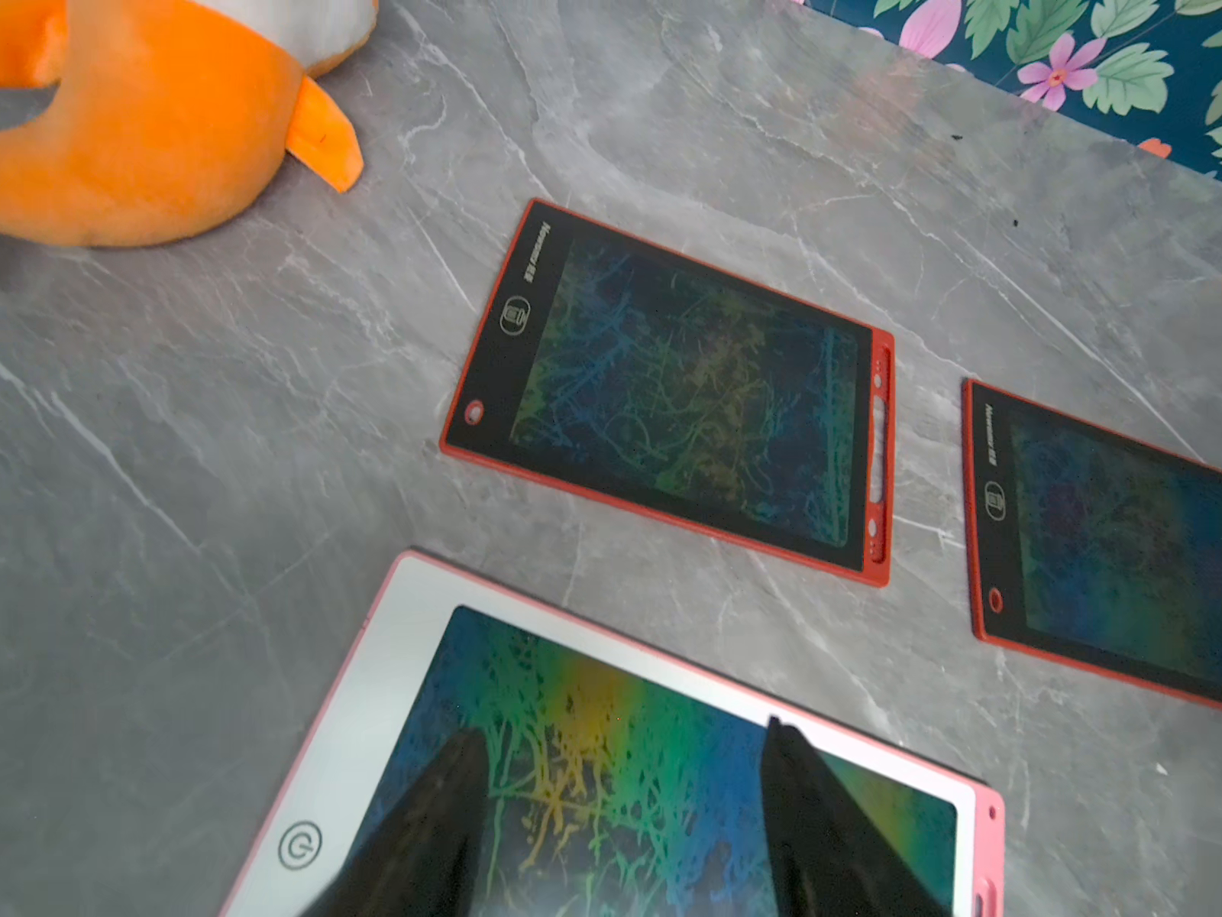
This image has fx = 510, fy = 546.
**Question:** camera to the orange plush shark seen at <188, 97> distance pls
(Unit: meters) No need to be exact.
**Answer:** Around 0.20 m

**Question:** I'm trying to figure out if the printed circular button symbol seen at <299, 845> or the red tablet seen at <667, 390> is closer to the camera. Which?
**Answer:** The printed circular button symbol

